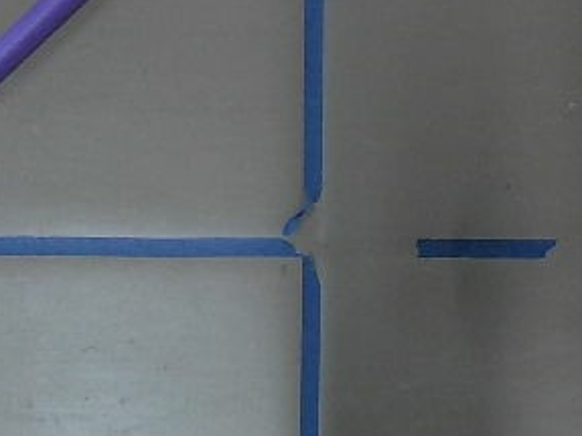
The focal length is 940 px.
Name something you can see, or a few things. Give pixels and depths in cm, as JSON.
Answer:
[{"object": "purple pen", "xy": [19, 41], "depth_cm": 48.9}]

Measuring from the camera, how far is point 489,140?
0.500 m

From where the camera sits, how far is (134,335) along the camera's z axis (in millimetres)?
497

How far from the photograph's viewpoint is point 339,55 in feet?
1.636

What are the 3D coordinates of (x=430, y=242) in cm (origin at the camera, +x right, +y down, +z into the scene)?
(7.4, 1.3, 50.0)

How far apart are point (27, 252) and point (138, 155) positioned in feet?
0.258

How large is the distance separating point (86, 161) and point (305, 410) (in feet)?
0.578

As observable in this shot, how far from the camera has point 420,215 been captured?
0.500m

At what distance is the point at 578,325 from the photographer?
0.502 meters

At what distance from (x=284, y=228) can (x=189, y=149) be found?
65 mm

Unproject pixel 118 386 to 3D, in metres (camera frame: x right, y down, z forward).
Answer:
(-0.092, 0.090, 0.497)

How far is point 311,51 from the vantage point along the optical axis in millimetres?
499

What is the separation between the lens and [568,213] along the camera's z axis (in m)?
0.501

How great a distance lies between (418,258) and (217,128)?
0.415 ft

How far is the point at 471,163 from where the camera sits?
0.500 metres
